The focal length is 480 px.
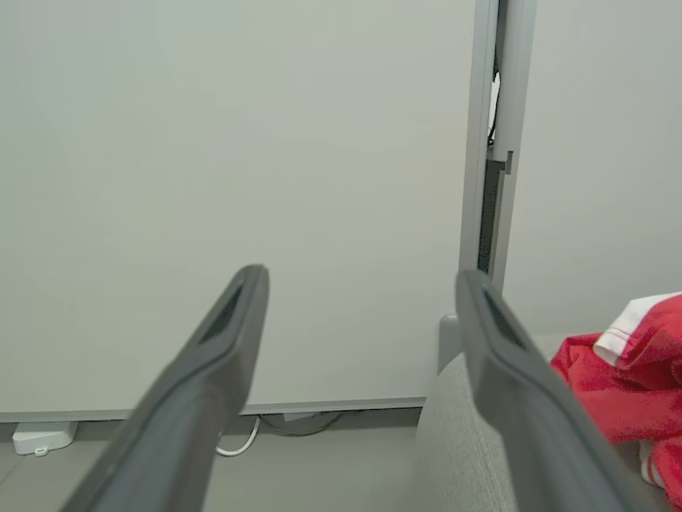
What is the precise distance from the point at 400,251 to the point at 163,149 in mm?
367

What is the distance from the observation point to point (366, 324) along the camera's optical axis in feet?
2.51

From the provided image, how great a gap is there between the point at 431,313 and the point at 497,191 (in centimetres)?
21.9

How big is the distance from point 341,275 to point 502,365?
0.66 m

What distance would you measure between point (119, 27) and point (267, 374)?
541 millimetres

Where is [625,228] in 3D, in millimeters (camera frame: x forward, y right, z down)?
(708, 437, -42)

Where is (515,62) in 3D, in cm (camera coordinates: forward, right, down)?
(62.7, 23.3, -26.0)

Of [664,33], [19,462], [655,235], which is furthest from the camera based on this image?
[19,462]

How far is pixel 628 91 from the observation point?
0.64 meters

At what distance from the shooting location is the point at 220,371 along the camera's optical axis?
0.08m

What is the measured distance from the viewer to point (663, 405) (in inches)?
10.47

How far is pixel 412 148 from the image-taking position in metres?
0.67

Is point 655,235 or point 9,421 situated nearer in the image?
point 655,235

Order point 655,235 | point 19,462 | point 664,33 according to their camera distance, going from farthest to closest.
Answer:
point 19,462, point 655,235, point 664,33

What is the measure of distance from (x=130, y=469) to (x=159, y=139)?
666 mm

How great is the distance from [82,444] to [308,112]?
0.70m

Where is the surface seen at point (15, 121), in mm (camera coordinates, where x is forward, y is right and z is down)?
(652, -440, -182)

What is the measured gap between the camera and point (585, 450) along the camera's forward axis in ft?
0.20

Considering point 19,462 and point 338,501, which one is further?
point 19,462

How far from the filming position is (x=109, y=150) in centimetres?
66.7

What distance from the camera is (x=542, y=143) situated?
2.178 ft

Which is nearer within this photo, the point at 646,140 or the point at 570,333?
the point at 646,140

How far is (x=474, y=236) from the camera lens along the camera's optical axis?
0.72 metres
